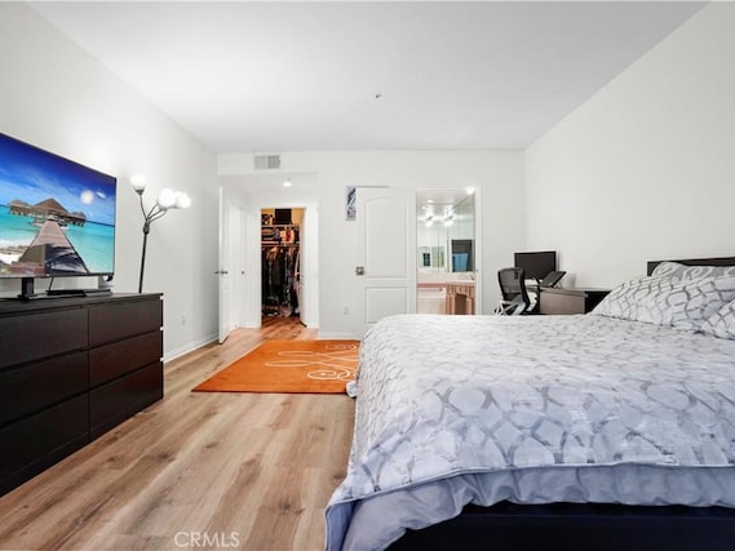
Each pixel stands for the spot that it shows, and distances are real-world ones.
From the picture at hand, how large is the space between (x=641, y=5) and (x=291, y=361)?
151 inches

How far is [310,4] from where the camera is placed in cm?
237

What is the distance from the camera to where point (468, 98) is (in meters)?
3.74

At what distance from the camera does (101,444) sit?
202 cm

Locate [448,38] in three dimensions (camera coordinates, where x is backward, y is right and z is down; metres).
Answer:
(-2.76, 0.57, -1.66)

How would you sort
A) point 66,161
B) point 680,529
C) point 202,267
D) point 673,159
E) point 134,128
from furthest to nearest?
1. point 202,267
2. point 134,128
3. point 673,159
4. point 66,161
5. point 680,529

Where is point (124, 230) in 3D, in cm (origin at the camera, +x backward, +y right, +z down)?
(-321, -204, -38)

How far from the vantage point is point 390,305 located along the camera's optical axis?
5.39 metres

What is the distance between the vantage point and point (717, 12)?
2.43 meters

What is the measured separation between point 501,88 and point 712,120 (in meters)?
1.58

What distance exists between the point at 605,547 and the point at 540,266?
12.9 feet

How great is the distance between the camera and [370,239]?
211 inches

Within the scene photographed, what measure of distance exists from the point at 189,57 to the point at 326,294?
320cm

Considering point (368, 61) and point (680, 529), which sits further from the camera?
point (368, 61)

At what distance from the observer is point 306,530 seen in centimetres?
135

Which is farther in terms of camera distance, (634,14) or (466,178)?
(466,178)

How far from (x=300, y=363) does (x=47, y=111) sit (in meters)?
2.79

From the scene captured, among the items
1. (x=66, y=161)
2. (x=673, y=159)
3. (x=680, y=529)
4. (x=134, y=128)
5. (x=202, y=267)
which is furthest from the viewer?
(x=202, y=267)

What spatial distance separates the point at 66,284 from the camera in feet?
8.39

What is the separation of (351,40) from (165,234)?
2558 millimetres

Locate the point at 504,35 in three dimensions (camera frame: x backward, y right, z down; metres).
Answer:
(-2.75, 0.95, -1.67)

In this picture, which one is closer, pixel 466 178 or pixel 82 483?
pixel 82 483

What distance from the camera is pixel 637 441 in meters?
0.94
